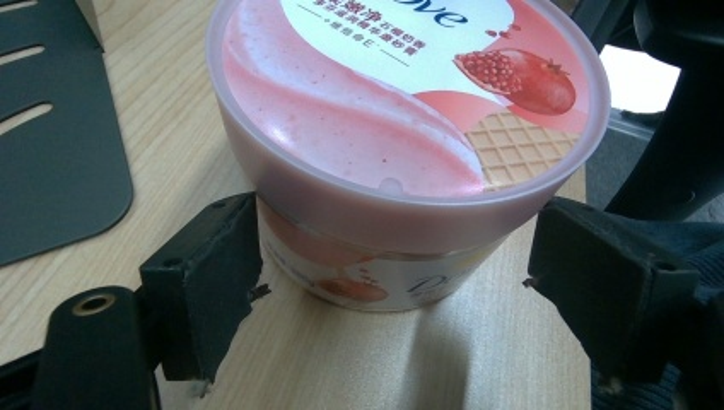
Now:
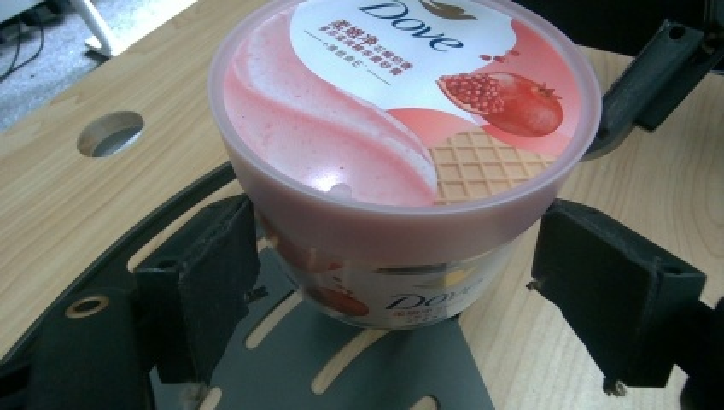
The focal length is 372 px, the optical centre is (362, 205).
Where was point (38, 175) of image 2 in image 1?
out of view
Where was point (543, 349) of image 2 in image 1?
[187, 69]
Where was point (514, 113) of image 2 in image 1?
moved
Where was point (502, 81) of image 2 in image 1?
moved
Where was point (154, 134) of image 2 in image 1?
out of view
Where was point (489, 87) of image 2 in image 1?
moved
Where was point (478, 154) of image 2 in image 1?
moved
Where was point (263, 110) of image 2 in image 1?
moved
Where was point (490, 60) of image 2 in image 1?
moved
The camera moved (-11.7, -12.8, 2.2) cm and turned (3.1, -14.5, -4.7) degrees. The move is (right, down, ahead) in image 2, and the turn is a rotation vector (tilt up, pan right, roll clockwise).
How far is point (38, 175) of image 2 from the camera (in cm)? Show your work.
Same point in image 1: out of view, so can't triangulate
Depth ≈ 26.2 cm
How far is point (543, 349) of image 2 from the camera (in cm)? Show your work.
Same point in image 1: (187, 69)
Lens distortion: small
Without the rotation = (187, 69) rotated by (-3.1, 14.5, 4.7) degrees = (303, 92)
Shift in y = 92 - 349 = -257 px
Pixels from centre = 92 - 205 = -113 px
Depth = (focal length · move down - pixels from centre · move ahead) / shift = (372 · (-12.8) - (-113) · 2.2) / (-257) = (-4761.6 - (-248.6)) / (-257) = -4513 / (-257) = 17.6 cm
